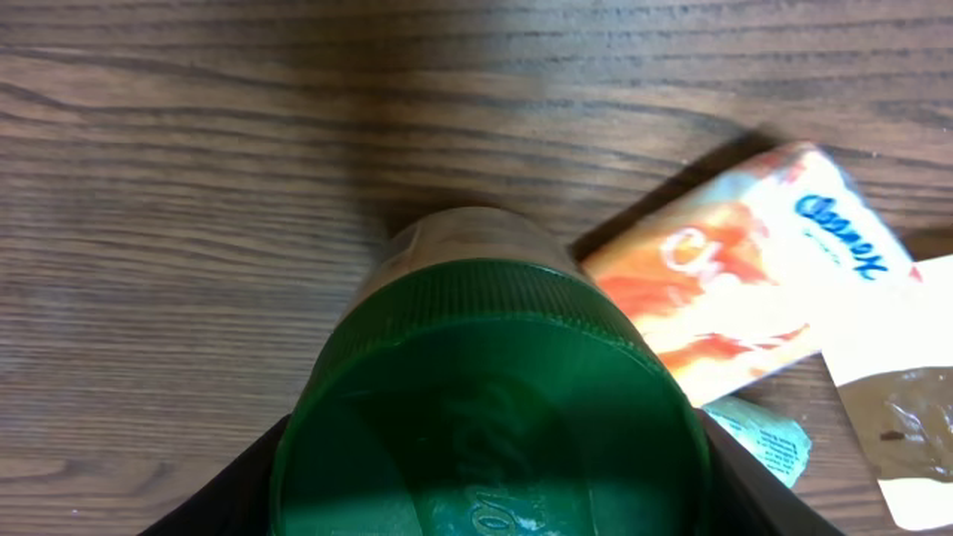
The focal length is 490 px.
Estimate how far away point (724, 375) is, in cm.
15.0
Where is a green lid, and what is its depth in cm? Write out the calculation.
Pixel: (495, 417)
Endpoints: (301, 397), (684, 397)
Size in pixels = 684 - 301 = 383 px
True size ≈ 5.8 cm
Depth = focal length * true size / size in pixels = 490 * 5.8 / 383 = 7.4 cm
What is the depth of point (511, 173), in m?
0.148
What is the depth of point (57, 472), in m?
0.213
